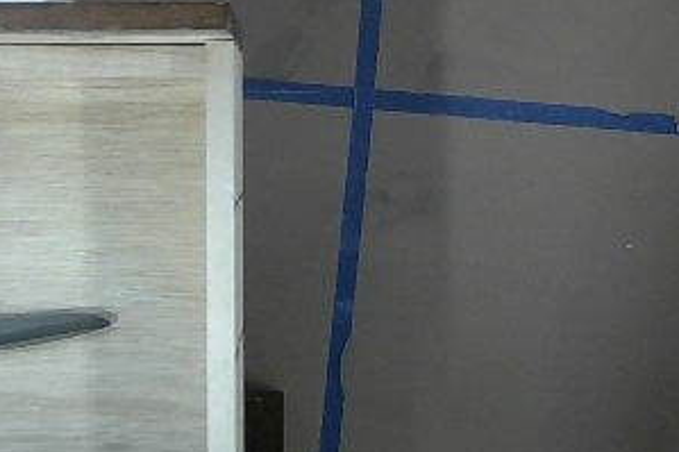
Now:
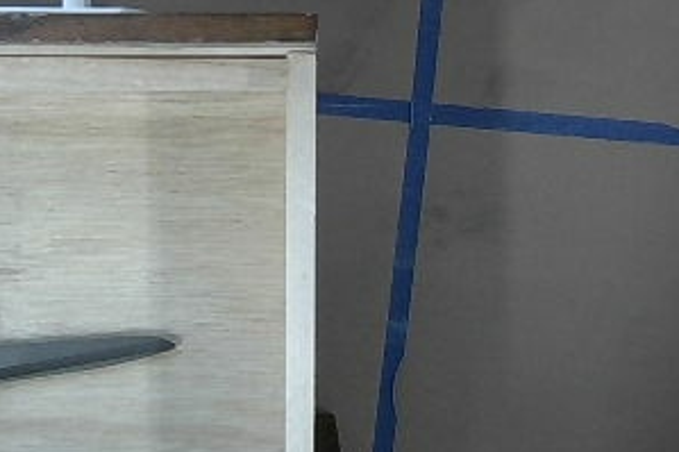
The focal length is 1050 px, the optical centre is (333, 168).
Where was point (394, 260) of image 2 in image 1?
[339, 242]
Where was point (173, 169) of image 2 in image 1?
[108, 153]
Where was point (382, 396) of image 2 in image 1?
[329, 374]
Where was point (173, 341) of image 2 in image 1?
[109, 319]
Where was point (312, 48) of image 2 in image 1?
[228, 36]
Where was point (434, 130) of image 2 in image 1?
[377, 115]
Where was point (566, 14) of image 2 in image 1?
[504, 2]
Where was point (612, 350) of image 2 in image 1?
[552, 329]
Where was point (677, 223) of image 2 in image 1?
[615, 205]
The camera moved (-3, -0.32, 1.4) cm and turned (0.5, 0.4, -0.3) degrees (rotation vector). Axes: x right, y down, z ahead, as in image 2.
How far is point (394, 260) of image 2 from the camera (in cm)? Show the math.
In image 1: (339, 242)
Lens distortion: small
Corrected for the turn = (339, 242) rotated by (-0.5, -0.4, 0.3) degrees = (331, 251)
Shift in x = 331 - 394 = -63 px
Pixels from centre = 331 - 333 = -2 px
Depth = (focal length · move right - pixels from centre · move ahead) / shift = (1050 · (-3) - (-2) · 1.4) / (-63) = (-3150 - (-2.8)) / (-63) = -3147.2 / (-63) = 50.0 cm
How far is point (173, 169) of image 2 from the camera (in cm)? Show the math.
In image 1: (108, 153)
Lens distortion: small
Corrected for the turn = (108, 153) rotated by (-0.5, -0.4, 0.3) degrees = (100, 161)
Shift in x = 100 - 173 = -73 px
Pixels from centre = 100 - 333 = -233 px
Depth = (focal length · move right - pixels from centre · move ahead) / shift = (1050 · (-3) - (-233) · 1.4) / (-73) = (-3150 - (-326.2)) / (-73) = -2823.8 / (-73) = 38.7 cm
